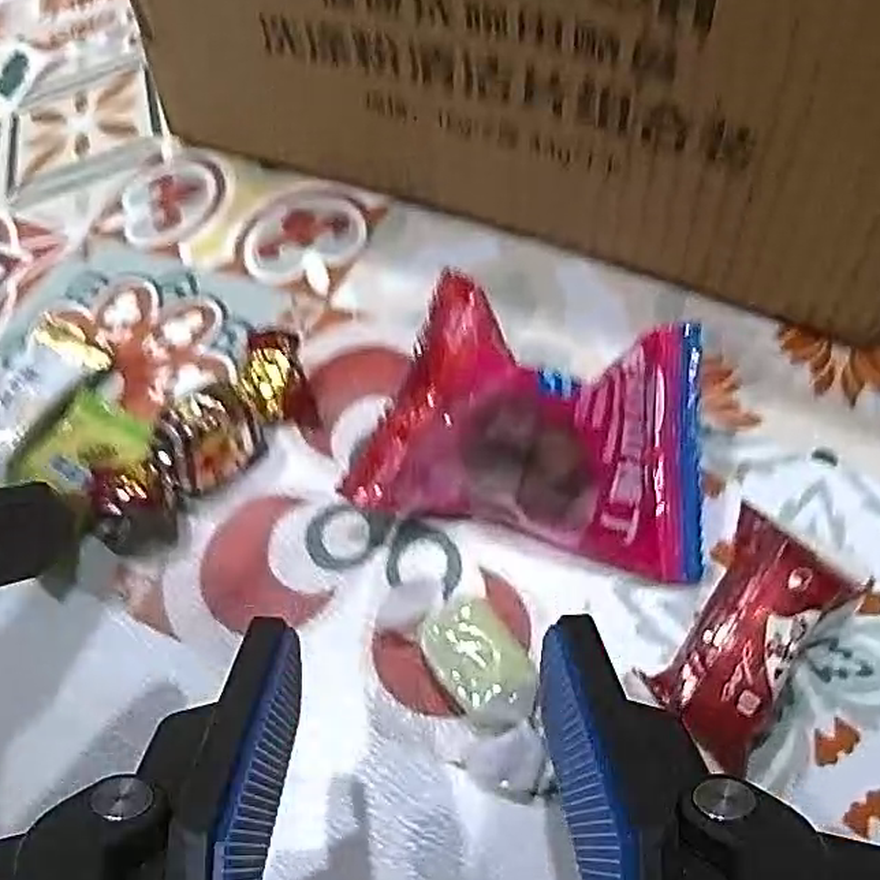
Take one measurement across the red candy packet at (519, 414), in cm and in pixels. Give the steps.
Physical span ≈ 6.5 cm
Edges: (402, 386), (698, 457)
Span in the image = √((698 − 402)² + (457 − 386)²) = 304 px
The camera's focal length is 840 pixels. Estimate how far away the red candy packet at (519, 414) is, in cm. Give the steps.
Depth = focal length × physical span ÷ span in the image = 840 × 6.5 ÷ 304 = 18.0 cm
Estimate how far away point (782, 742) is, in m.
0.154
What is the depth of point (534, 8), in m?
0.168
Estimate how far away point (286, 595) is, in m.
0.180
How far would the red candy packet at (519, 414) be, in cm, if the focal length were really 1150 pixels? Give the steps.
Depth = focal length × physical span ÷ span in the image = 1150 × 6.5 ÷ 304 = 24.6 cm
